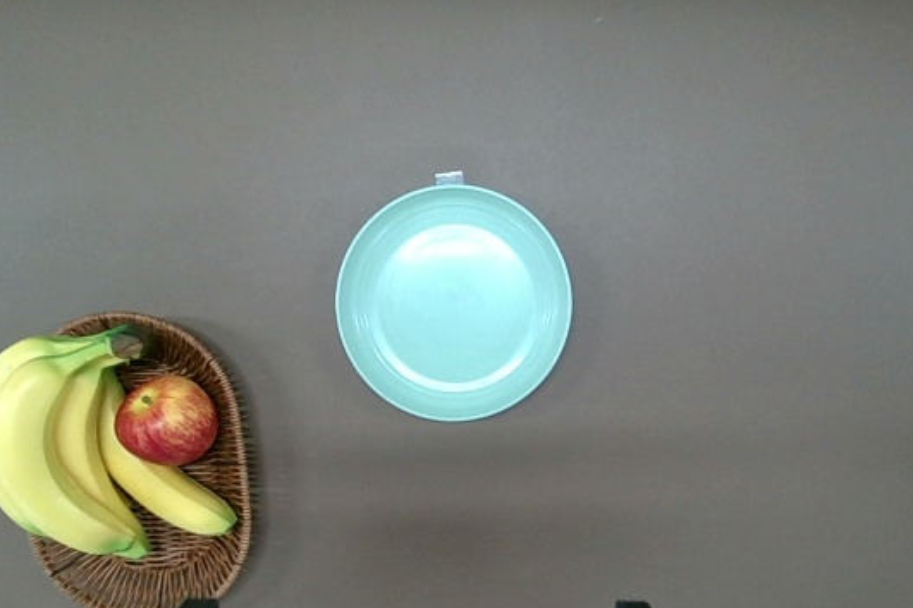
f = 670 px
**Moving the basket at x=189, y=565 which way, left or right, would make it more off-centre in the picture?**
left

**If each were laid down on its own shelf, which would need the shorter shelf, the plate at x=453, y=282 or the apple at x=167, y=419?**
the apple

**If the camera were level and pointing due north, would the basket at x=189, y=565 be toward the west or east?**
west

